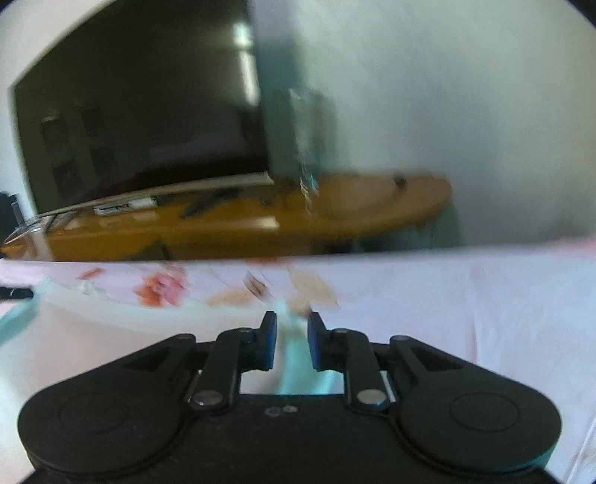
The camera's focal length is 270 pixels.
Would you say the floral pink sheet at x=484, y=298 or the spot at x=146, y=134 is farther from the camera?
the spot at x=146, y=134
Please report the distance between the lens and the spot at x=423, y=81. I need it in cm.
69.5 centimetres
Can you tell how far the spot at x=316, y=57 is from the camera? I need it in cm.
72.1 centimetres
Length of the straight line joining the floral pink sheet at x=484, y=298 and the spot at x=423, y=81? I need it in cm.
80.9 centimetres
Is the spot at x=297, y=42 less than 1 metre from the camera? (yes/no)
yes
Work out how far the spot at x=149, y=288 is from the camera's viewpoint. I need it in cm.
26.8 centimetres
